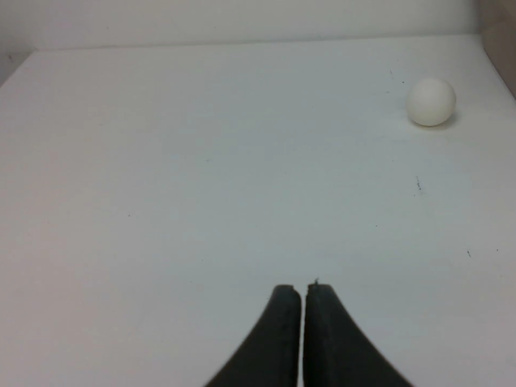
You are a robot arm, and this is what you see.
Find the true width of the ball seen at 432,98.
3.9 centimeters
